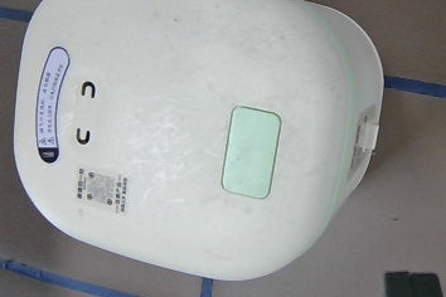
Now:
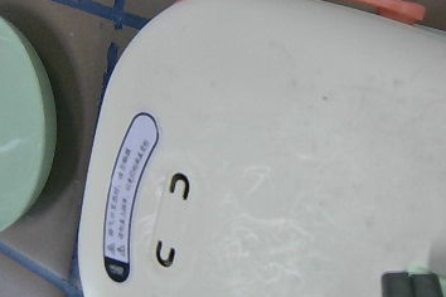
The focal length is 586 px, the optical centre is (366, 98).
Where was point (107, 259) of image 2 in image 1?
[41, 149]
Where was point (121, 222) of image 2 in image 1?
[49, 121]
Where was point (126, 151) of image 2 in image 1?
[47, 74]
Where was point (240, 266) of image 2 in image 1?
[134, 130]
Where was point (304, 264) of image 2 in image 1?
[174, 119]
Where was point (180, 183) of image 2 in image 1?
[88, 87]
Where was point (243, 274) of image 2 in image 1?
[137, 135]
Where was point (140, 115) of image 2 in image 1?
[54, 48]
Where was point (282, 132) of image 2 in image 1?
[152, 44]
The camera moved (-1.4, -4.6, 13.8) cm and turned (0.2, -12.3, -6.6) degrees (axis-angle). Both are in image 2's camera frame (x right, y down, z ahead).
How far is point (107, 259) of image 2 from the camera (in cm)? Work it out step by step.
Match in image 1: (41, 149)
Lens distortion: small
Without the rotation = (41, 149) rotated by (-0.2, 12.3, 6.6) degrees = (186, 119)
Parallax in y = 119 − 259 = -140 px
Pixels from centre = 119 − 98 = 21 px
Depth = (focal length × move down − pixels from centre × move ahead) ÷ parallax = (586 × (-4.6) − 21 × 13.8) ÷ (-140) = (-2695.6 − 289.8) ÷ (-140) = -2985.4 ÷ (-140) = 21.3 cm
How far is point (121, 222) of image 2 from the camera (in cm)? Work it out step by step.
Match in image 1: (49, 121)
Lens distortion: small
Without the rotation = (49, 121) rotated by (-0.2, 12.3, 6.6) degrees = (196, 94)
Parallax in y = 94 − 222 = -128 px
Pixels from centre = 94 − 98 = -4 px
Depth = (focal length × move down − pixels from centre × move ahead) ÷ parallax = (586 × (-4.6) − (-4) × 13.8) ÷ (-128) = (-2695.6 − (-55.2)) ÷ (-128) = -2640.4 ÷ (-128) = 20.6 cm
